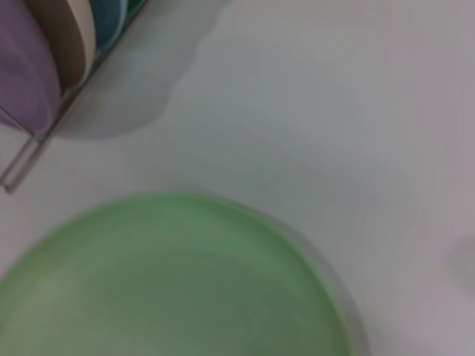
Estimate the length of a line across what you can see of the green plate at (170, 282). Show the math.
Physical size ≈ 17.1 cm
Edge pixels: (6, 275), (315, 275)
Size in the image = 315 - 6 = 309 px
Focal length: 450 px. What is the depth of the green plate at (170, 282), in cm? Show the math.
Distance = focal length · physical size / size in the image = 450 · 17.1 / 309 = 24.9 cm
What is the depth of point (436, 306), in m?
0.22
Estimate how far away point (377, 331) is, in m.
0.22
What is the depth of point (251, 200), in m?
0.26
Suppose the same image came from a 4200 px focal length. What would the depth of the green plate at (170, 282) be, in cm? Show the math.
Distance = focal length · physical size / size in the image = 4200 · 17.1 / 309 = 232.4 cm
